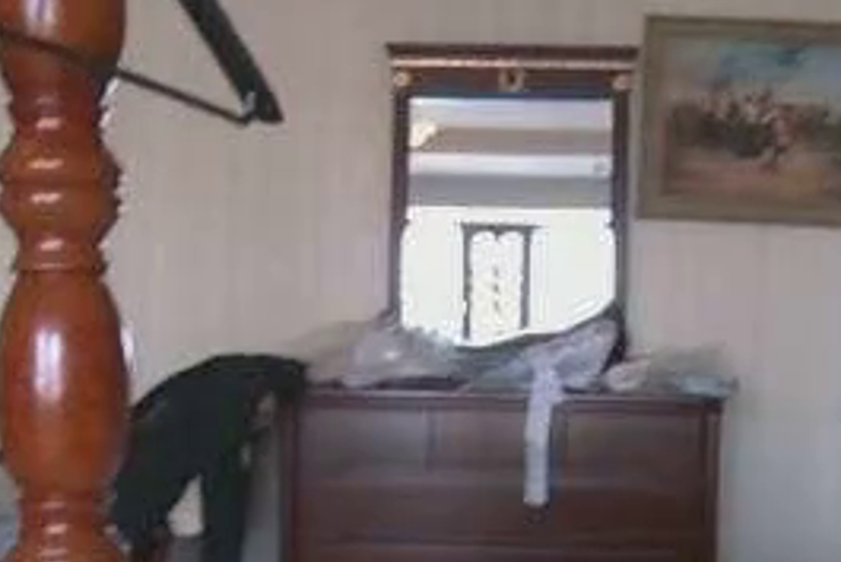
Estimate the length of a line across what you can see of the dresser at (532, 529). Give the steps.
Real size ≈ 114.5 cm
Opposite edges: (285, 525), (716, 533)
Size in the image = √((716 − 285)² + (533 − 525)²) = 431 px
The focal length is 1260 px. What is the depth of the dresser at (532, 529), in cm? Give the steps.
Depth = focal length × real size / size in the image = 1260 × 114.5 / 431 = 334.7 cm
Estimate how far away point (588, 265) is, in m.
3.75
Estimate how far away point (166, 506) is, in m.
3.00
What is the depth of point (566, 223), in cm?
374.5
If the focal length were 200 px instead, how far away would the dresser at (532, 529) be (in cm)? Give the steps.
Depth = focal length × real size / size in the image = 200 × 114.5 / 431 = 53.1 cm
